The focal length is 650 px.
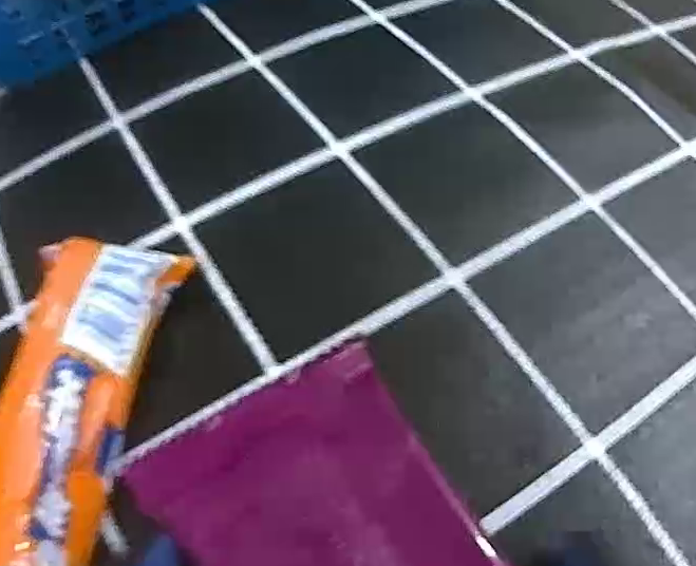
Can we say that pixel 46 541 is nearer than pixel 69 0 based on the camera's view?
Yes

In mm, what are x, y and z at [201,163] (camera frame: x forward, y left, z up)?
(168, 39, 32)

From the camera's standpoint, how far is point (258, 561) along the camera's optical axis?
0.104 metres

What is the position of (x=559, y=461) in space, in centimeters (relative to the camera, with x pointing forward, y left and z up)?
(12.1, -4.2, -3.5)

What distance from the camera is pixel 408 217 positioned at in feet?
0.512

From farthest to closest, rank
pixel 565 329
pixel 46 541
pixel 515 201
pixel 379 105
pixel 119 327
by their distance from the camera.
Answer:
1. pixel 379 105
2. pixel 515 201
3. pixel 565 329
4. pixel 119 327
5. pixel 46 541

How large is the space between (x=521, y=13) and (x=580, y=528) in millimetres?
174

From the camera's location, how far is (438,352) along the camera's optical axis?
13.5cm

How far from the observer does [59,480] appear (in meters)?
0.099

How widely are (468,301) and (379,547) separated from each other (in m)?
0.060

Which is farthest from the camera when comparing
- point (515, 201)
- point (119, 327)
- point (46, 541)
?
point (515, 201)

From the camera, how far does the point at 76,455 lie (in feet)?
0.338

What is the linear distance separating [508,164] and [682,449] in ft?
0.279

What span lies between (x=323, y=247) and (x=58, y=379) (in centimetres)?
6.9

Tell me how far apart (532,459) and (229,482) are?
0.059m

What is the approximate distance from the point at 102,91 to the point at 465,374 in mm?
141

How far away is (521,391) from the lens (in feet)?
0.427

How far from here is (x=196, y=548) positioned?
10.6 centimetres

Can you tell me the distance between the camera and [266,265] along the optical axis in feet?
0.487

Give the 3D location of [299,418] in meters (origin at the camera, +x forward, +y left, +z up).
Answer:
(0.117, 0.009, -0.025)

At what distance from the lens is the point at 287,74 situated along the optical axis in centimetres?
18.9

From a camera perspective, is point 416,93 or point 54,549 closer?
point 54,549
